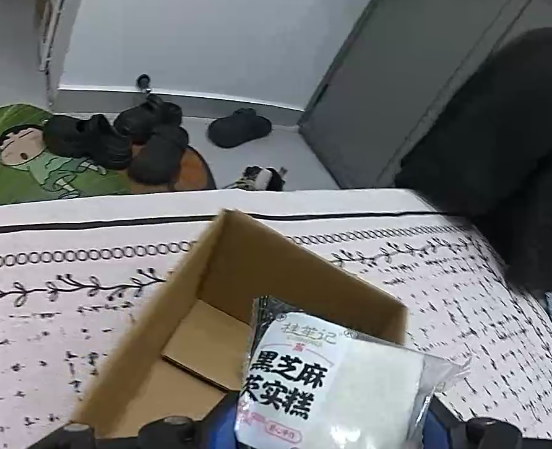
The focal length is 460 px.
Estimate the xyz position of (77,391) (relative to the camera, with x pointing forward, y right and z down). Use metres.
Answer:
(0.277, -0.138, 0.107)

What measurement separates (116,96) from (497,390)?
4.067 feet

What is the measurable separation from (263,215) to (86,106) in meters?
1.00

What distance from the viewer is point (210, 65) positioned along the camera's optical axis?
1390 millimetres

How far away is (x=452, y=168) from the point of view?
0.62 meters

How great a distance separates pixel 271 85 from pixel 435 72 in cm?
56.4

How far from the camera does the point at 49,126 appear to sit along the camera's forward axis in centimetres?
106.2

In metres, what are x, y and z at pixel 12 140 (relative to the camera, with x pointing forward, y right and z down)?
(1.049, -0.688, -0.239)

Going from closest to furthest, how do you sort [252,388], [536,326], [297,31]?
[252,388] < [536,326] < [297,31]

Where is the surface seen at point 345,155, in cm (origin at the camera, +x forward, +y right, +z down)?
(154.5, 23.0, -23.8)

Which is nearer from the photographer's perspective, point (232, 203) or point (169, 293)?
point (169, 293)

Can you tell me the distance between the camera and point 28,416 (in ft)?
0.81

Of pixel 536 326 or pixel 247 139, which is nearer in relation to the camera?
pixel 536 326

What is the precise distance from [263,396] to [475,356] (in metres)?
0.40

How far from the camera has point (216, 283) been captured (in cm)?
35.9

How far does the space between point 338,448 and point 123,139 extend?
115.3 cm

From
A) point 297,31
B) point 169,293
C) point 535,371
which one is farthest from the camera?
point 297,31

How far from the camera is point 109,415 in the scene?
23.2 centimetres

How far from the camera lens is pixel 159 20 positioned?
1.19 m

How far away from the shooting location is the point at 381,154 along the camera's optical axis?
1.42m

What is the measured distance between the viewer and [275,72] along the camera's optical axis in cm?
152.1

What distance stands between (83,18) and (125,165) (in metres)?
0.43

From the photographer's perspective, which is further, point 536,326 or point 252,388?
point 536,326
